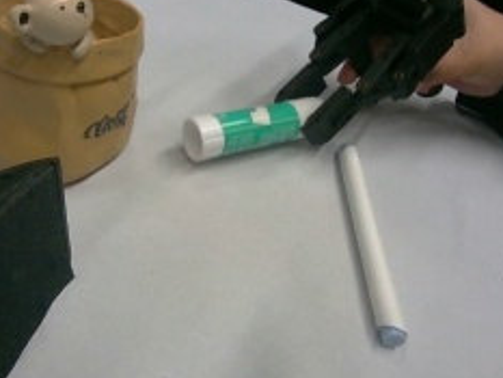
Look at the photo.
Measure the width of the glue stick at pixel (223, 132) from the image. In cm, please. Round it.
Somewhere near 2 cm.
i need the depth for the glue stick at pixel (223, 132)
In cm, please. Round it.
About 27 cm from the camera.
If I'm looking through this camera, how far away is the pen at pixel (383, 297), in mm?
219 mm from the camera.
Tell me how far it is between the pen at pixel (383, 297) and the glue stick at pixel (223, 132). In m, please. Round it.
That's roughly 0.12 m.
